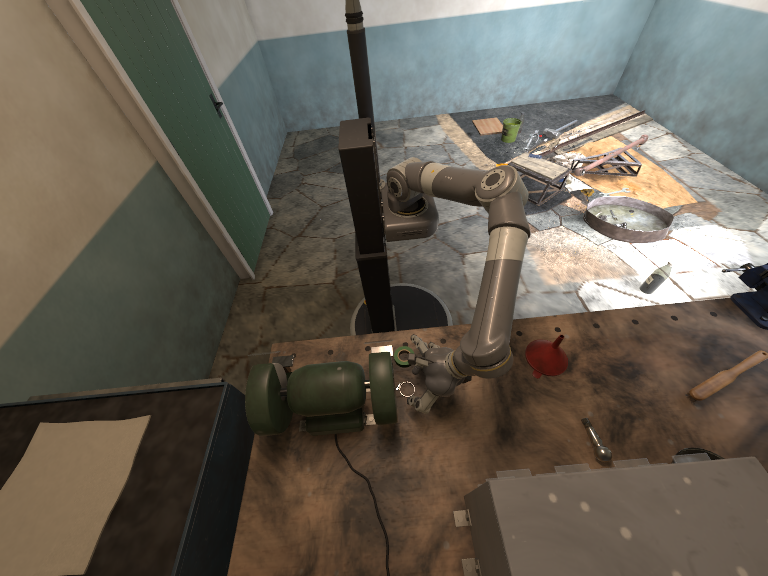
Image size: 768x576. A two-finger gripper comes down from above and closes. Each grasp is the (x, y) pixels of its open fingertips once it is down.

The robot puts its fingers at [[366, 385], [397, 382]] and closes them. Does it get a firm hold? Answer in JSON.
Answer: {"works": true}

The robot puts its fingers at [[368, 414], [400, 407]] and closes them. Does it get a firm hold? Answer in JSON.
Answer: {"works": false, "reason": "off_balance"}

